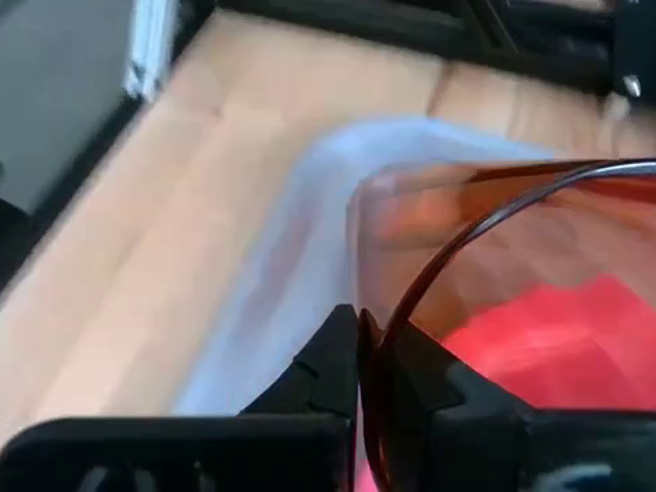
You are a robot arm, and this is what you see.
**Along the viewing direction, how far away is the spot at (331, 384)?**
6.6 cm

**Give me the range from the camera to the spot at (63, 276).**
25.2 cm

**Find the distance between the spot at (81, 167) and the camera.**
29.4 cm

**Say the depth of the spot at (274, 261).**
24.2 cm

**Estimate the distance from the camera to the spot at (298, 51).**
36.4 cm

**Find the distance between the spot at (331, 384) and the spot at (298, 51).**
35.0 cm

